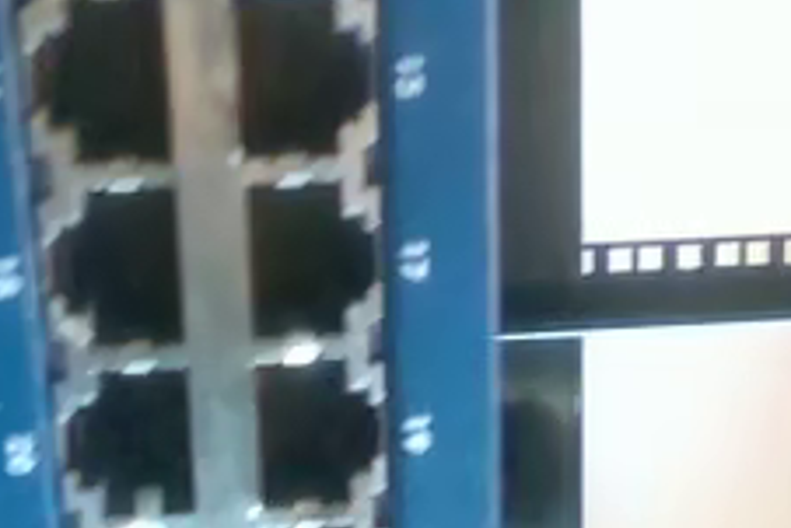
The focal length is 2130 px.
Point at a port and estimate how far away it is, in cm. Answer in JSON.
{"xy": [313, 257], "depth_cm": 16.5}
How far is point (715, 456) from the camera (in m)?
3.916
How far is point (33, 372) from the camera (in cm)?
16.4
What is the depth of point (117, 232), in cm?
16.3
